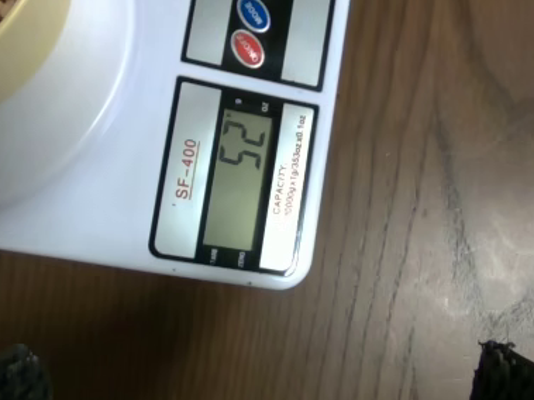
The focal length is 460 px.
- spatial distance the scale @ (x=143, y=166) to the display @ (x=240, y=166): 0.036 m.
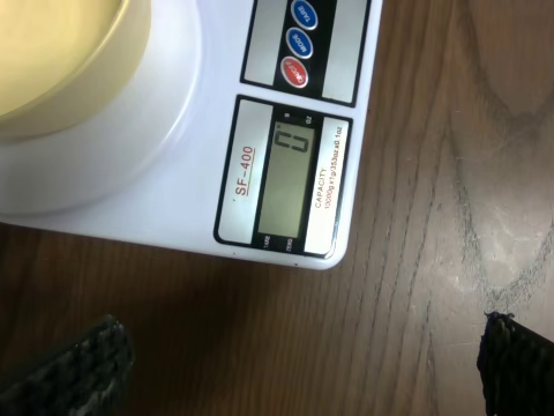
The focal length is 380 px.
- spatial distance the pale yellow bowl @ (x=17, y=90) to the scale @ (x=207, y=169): 0.080 m.
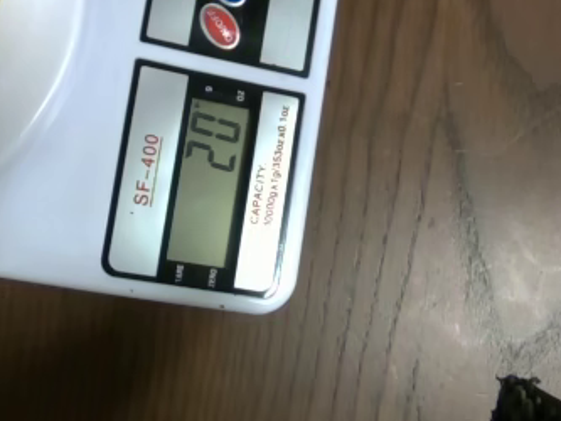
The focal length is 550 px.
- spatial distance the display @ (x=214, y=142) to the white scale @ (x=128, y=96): 0.030 m.
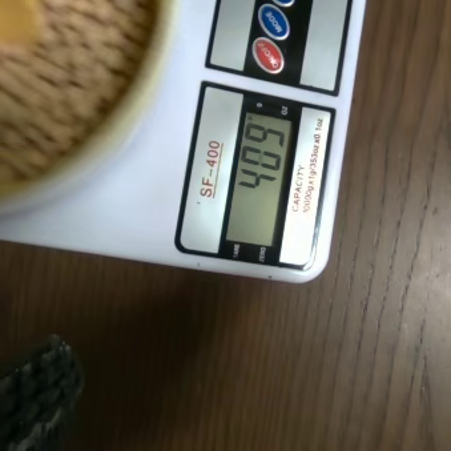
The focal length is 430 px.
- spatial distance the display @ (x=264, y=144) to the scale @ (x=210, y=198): 0.031 m.
